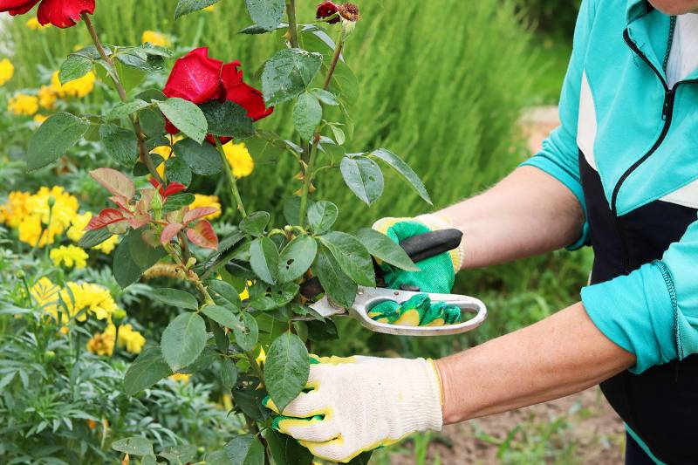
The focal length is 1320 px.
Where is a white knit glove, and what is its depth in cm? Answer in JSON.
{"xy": [361, 405], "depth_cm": 122.7}
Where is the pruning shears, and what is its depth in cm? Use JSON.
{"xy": [400, 296], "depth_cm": 128.5}
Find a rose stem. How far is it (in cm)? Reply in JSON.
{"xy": [133, 119], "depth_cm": 116.3}
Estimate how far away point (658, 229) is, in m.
1.289
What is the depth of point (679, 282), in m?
1.194
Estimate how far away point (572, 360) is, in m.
1.235
